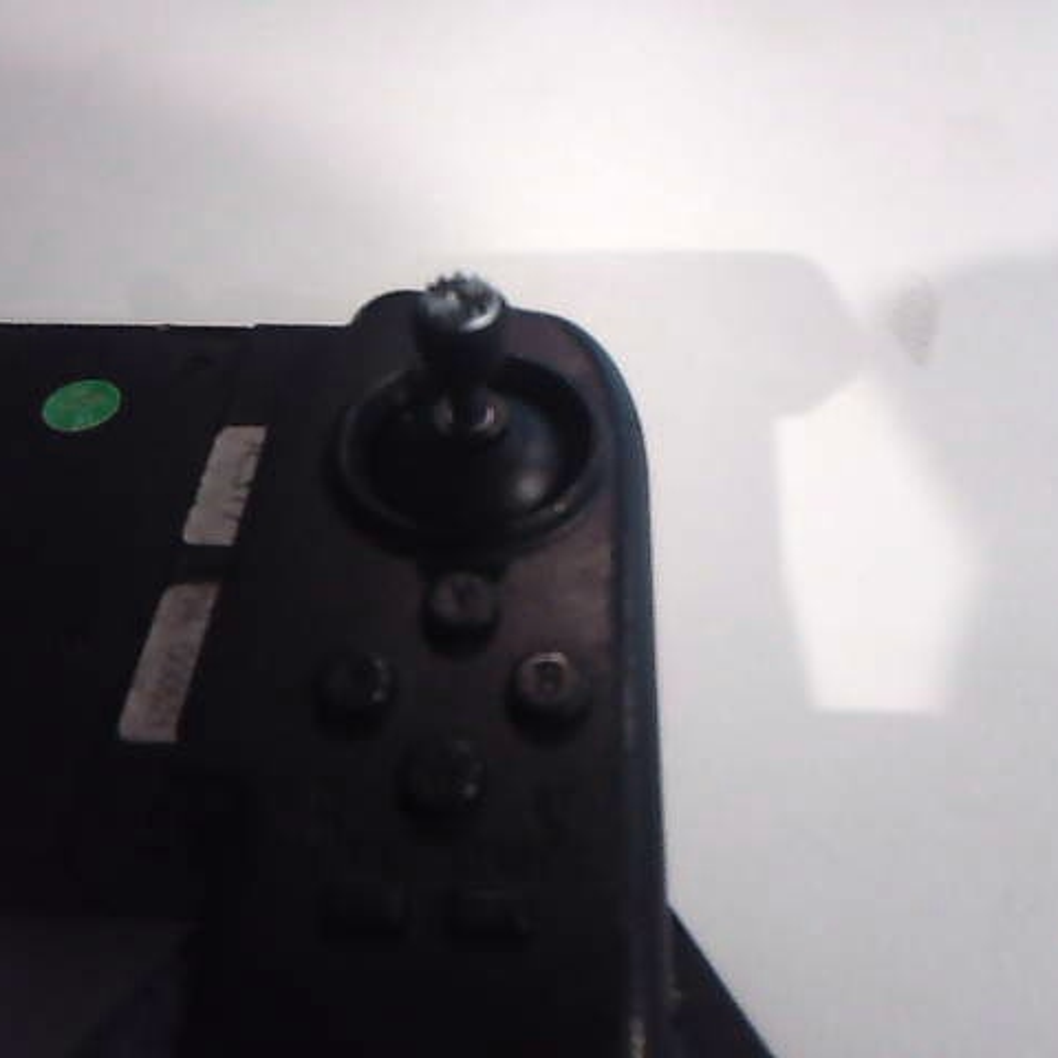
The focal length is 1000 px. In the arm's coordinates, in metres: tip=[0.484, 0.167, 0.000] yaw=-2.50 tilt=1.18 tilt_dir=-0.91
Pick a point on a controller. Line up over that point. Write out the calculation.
Controller: pixel (261, 640)
Spot straight below the gripper: (441, 916)
Error right in the picture ≈ -0.016 m
Error up in the picture ≈ 0.020 m
Picture right, in the arm's axes = (cos(yaw), sin(yaw)) = (cos(-2.50), sin(-2.50)) = (-0.801, -0.598)
Picture up, in the arm's axes = (-sin(yaw), cos(yaw)) = (0.598, -0.801)
Move = error right × picture right + error up × picture up = -0.016 × (-0.801, -0.598) + 0.020 × (0.598, -0.801) = (0.025, -0.006) m
Goal = tip + move = (0.484, 0.167) + (0.025, -0.006) = (0.509, 0.161) m
Length of the move = √(0.025² + (-0.006)²) = 0.026 m
Lined up before moving (within 0.02 m)? 0.026 ≥ 0.02, so no
